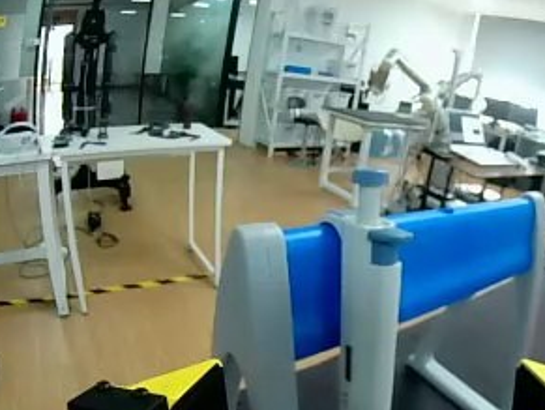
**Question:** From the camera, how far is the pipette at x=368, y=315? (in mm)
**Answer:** The depth is 185 millimetres.

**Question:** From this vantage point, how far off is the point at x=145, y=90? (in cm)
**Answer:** The camera is 530.0 centimetres from the point at x=145, y=90.

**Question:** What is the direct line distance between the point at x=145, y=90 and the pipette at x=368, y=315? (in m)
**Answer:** About 5.701 metres apart.

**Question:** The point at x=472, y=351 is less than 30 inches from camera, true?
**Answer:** yes

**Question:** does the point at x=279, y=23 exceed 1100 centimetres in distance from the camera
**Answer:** no

